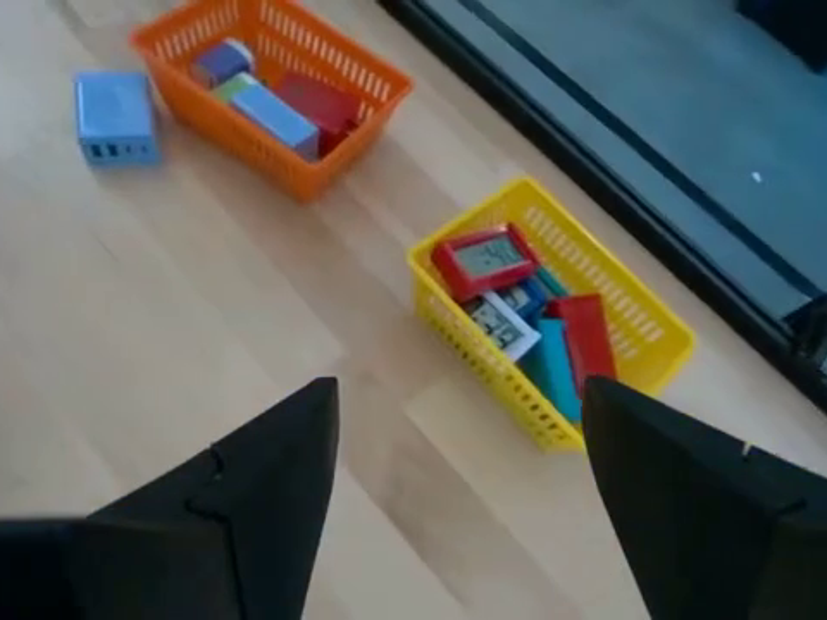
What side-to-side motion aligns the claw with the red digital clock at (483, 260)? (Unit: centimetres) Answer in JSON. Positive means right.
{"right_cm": 3.0}
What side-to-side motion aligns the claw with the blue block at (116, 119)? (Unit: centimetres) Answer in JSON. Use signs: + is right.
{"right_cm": -20.0}
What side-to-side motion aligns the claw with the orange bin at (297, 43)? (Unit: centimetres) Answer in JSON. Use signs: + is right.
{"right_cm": -9.9}
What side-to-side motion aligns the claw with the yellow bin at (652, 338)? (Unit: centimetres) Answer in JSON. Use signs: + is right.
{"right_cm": 14.0}
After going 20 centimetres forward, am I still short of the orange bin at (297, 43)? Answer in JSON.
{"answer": true}
